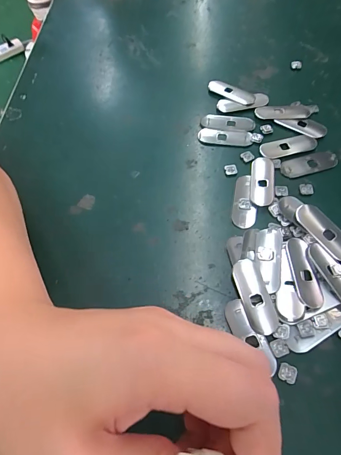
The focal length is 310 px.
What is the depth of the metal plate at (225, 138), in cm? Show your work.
Endpoints: (197, 136), (252, 140)
Actual span ~ 5.0 cm
Span in the image = sqrt((252 - 197)**2 + (140 - 136)**2) = 55 px
Distance from the camera = focal length * actual span / span in the image = 310 * 5.0 / 55 = 28.2 cm
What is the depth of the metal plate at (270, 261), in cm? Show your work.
Endpoints: (273, 229), (269, 294)
Actual span ~ 4.7 cm
Span in the image = sqrt((273 - 269)**2 + (294 - 229)**2) = 65 px
Distance from the camera = focal length * actual span / span in the image = 310 * 4.7 / 65 = 22.4 cm
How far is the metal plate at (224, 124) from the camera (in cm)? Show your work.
Endpoints: (200, 121), (255, 125)
Actual span ~ 5.2 cm
Span in the image = sqrt((255 - 200)**2 + (125 - 121)**2) = 55 px
Distance from the camera = focal length * actual span / span in the image = 310 * 5.2 / 55 = 29.3 cm
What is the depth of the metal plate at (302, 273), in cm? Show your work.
Endpoints: (292, 238), (315, 310)
Actual span ~ 5.3 cm
Span in the image = sqrt((315 - 292)**2 + (310 - 238)**2) = 76 px
Distance from the camera = focal length * actual span / span in the image = 310 * 5.3 / 76 = 21.6 cm
